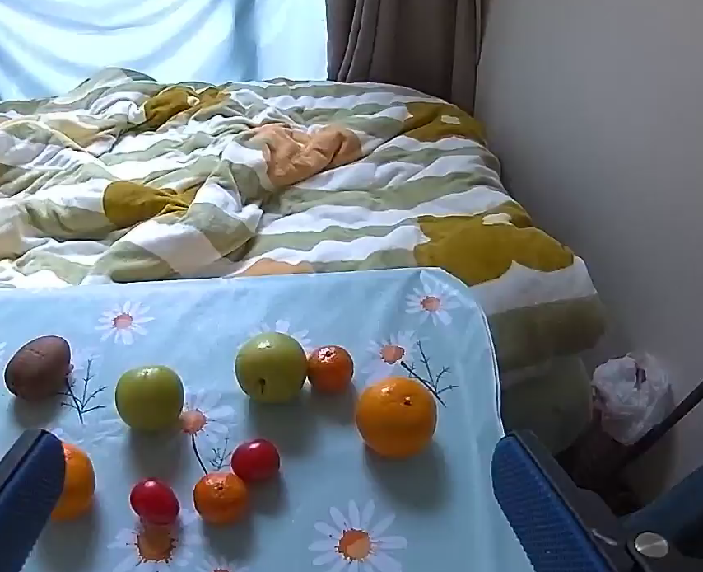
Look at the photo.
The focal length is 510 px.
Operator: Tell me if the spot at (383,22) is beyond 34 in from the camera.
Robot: yes
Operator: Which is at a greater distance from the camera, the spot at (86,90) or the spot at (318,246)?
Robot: the spot at (86,90)
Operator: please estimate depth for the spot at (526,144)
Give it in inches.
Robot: approx. 44.6 in
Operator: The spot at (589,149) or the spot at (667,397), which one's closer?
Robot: the spot at (667,397)
